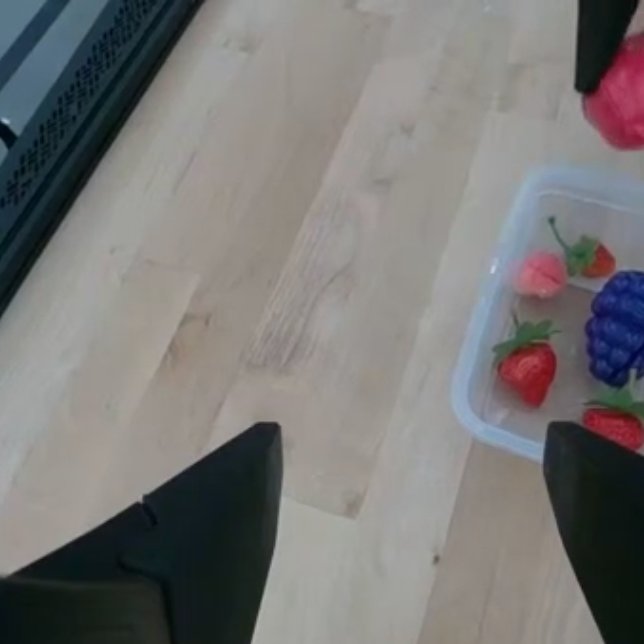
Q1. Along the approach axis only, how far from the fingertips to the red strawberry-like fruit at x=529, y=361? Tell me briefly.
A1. About 21.0 cm.

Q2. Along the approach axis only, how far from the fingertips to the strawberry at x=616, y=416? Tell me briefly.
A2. About 18.5 cm.

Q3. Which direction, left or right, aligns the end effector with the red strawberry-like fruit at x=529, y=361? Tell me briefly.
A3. right

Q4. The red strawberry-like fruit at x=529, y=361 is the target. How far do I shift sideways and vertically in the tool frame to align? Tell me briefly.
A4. Go 7.8 cm to the right and 6.3 cm down.

